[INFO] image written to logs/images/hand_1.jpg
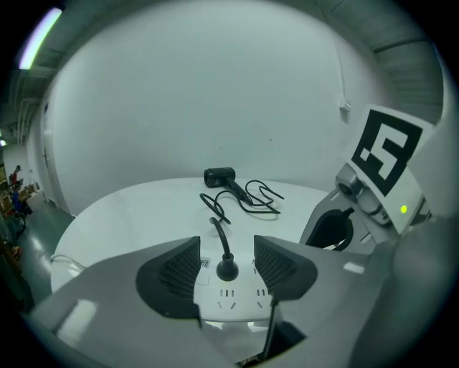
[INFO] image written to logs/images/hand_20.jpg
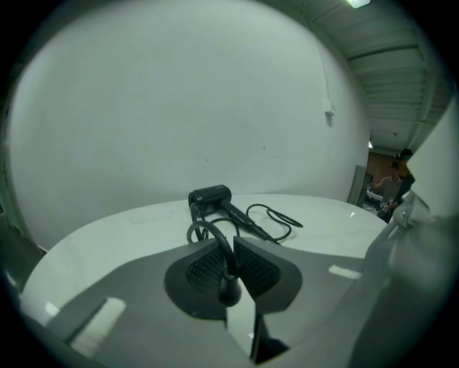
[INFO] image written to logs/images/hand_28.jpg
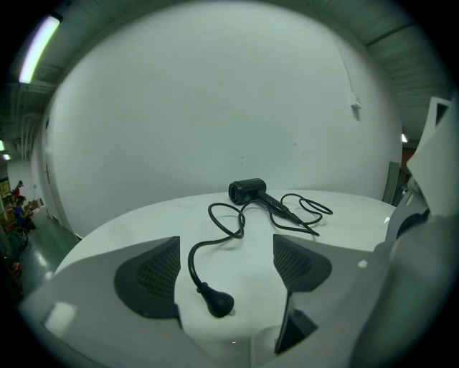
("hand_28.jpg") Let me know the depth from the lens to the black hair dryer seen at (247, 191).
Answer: roughly 32.5 cm
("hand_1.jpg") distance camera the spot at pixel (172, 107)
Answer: roughly 42.6 cm
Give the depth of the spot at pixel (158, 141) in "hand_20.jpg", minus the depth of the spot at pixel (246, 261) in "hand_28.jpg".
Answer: 17.4 cm
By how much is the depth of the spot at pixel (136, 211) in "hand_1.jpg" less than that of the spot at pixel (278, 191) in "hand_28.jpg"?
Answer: 21.7 cm
